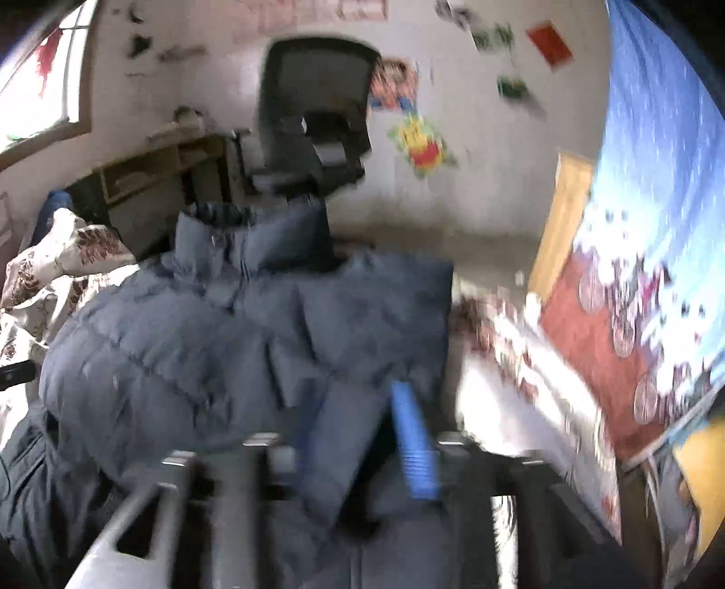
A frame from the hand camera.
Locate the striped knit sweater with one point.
Striped knit sweater not visible.

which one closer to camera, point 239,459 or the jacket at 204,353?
point 239,459

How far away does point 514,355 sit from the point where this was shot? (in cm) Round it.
28

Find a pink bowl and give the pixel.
No pink bowl visible.

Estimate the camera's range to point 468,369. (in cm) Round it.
23

